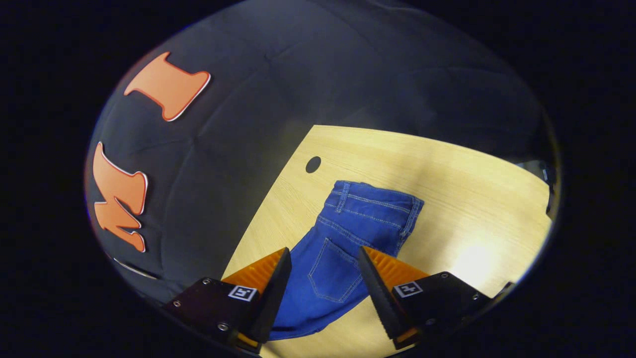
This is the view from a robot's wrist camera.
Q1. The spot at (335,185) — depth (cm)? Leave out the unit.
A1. 31.2

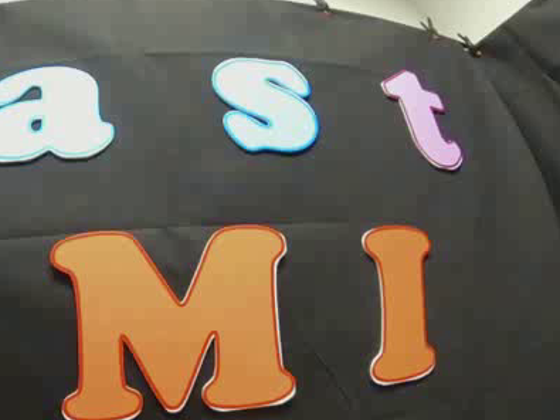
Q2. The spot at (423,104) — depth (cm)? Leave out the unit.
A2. 108.1

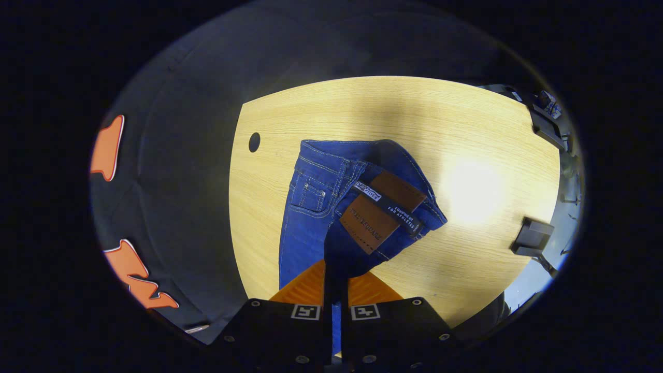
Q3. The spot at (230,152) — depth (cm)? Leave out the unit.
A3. 40.2

